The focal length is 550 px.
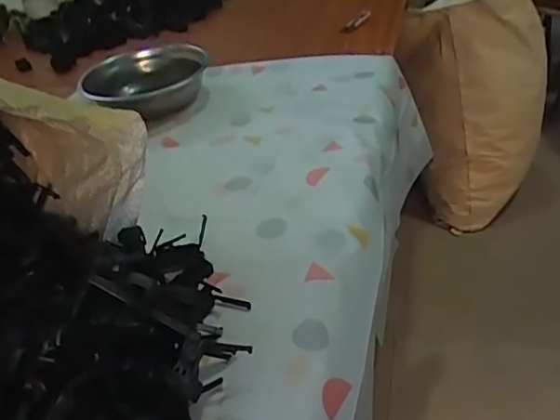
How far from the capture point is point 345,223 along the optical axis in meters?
0.55

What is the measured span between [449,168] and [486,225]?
0.17 metres

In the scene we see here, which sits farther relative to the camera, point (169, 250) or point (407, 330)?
point (407, 330)

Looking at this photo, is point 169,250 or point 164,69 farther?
point 164,69

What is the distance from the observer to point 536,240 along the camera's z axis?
1357 mm

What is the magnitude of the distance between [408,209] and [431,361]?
1.273 ft

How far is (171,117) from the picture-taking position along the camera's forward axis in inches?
32.32

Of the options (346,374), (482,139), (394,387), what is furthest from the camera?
(482,139)

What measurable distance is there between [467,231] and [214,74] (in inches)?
30.86

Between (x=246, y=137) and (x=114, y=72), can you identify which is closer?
(x=246, y=137)

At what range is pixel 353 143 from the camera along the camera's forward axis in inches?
26.66

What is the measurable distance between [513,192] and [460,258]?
8.01 inches

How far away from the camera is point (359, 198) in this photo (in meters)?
0.59

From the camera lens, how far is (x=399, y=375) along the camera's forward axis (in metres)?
1.09

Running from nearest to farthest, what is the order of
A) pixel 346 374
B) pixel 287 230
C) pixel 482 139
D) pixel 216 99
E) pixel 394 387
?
pixel 346 374 < pixel 287 230 < pixel 216 99 < pixel 394 387 < pixel 482 139

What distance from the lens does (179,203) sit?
2.082 feet

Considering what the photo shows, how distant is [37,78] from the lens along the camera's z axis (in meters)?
1.07

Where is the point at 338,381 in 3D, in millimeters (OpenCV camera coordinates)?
(45, 133, 427)

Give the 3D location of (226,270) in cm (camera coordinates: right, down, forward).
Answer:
(-5.1, 5.9, 52.9)

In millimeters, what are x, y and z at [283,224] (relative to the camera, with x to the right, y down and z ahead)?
(3, 15, 560)

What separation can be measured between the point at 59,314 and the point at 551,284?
130.4 centimetres

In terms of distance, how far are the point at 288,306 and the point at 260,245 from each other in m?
0.09

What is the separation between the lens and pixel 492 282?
53.50 inches
